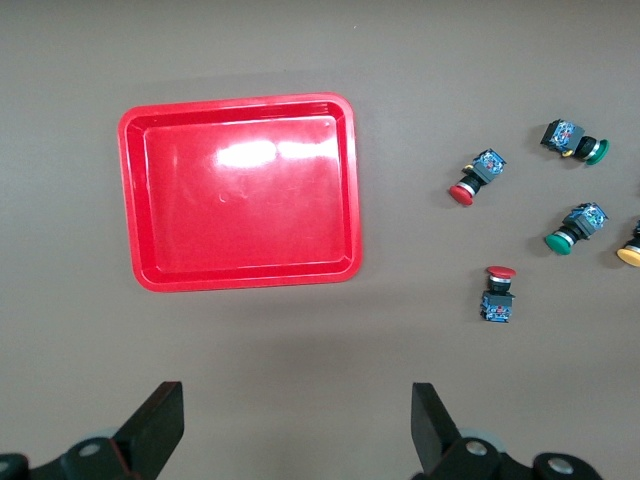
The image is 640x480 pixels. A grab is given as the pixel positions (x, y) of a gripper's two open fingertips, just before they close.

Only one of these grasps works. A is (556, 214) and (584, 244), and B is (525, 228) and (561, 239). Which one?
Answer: A

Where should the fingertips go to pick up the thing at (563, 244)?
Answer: [[558, 214], [584, 243]]

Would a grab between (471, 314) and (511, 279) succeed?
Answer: Yes

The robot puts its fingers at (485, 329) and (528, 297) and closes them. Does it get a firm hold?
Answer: No

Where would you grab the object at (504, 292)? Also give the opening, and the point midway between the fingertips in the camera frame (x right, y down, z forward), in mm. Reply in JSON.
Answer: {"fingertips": [[469, 289], [519, 292]], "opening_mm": 76, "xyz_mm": [255, 69, 574]}

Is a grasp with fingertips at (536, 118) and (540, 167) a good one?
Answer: No

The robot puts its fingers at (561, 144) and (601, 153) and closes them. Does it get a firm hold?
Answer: No

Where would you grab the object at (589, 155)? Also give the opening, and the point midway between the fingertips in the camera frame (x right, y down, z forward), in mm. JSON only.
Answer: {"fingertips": [[564, 174], [586, 119]], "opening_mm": 82, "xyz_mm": [363, -140, 552]}

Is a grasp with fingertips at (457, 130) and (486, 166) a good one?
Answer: No

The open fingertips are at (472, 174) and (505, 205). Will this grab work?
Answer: No

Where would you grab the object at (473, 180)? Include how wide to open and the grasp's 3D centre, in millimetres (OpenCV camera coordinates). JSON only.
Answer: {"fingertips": [[457, 162], [487, 190]], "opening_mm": 60, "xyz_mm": [215, -97, 557]}

